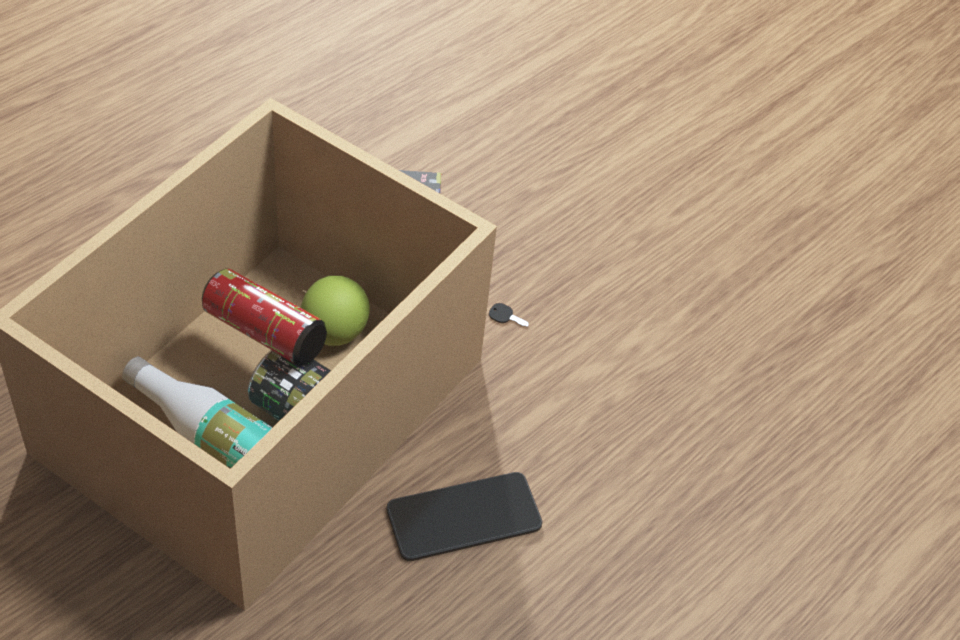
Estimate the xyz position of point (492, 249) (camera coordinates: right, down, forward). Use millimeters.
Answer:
(13, -73, 1494)

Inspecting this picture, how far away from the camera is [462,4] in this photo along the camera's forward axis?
2.04m

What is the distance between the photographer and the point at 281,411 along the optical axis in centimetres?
150.9

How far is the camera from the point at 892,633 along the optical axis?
4.776ft

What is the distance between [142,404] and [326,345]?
213 millimetres

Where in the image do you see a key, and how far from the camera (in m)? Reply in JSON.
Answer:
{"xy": [504, 314], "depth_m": 1.681}

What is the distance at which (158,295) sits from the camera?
155.2cm

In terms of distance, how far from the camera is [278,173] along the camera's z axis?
5.335ft

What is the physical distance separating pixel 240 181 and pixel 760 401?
62.7 cm

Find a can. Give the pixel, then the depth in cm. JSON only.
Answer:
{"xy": [264, 316], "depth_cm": 149.4}

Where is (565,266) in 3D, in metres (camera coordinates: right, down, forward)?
(0.103, -0.064, 1.741)

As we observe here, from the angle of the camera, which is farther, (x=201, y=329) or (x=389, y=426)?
(x=201, y=329)

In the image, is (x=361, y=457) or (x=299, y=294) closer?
(x=361, y=457)

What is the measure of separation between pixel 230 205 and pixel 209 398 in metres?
0.22

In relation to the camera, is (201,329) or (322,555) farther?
(201,329)

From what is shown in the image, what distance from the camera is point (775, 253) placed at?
178.0cm

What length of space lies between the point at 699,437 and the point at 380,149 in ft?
1.85

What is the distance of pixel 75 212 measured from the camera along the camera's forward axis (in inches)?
68.44

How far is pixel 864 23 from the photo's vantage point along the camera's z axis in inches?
82.05
